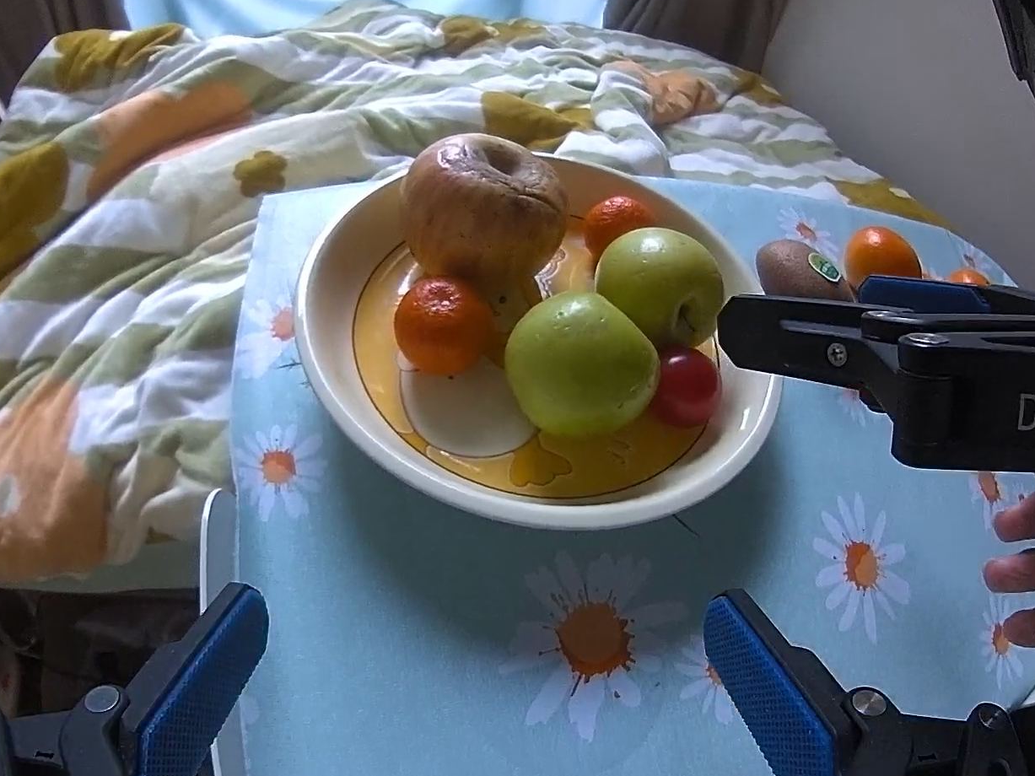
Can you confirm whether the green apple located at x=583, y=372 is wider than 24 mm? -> yes
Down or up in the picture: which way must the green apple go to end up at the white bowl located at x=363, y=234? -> up
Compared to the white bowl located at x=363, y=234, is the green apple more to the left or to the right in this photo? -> right
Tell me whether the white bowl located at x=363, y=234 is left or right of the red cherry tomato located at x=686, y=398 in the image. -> left
